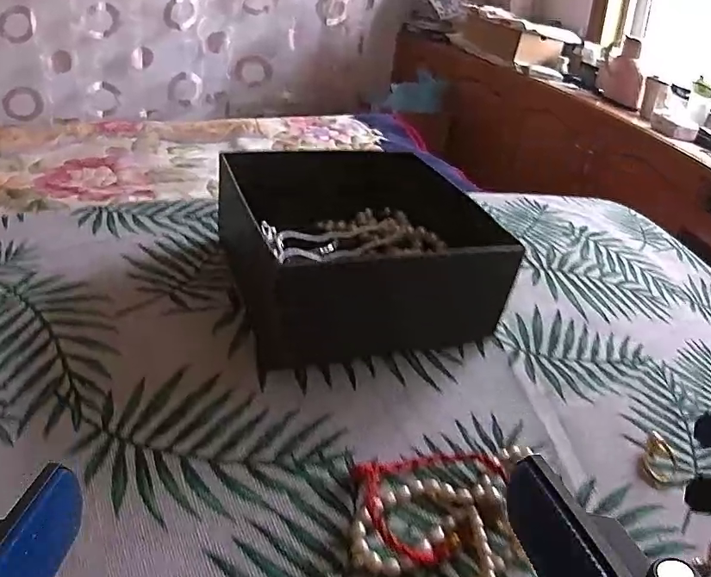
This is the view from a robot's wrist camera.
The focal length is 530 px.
How far is the wooden cabinet at 641,159 from where the picture was taken? (Unit: centimeters)
Answer:
131.5 centimetres
please estimate depth for the spot at 608,50
(Unit: centimeters)
Answer:
168.7 centimetres
Estimate depth: the silver hair clip at 296,241. (Unit: centimeters)
Answer:
27.7 centimetres
Is the camera closer to the floral quilt at 90,169 than to the spot at 307,27? (Y/N)
Answer:
Y
Is the separation between the spot at 651,569 and the camera under 4 centimetres? (Y/N)
Answer:
N
Tell me the distance between the floral quilt at 90,169 and the silver hair clip at 296,241. (Unit: centimeters)
Answer:
96.3 centimetres
Depth of the spot at 215,216 from the viewer? (Unit: centimeters)
Answer:
34.5 centimetres
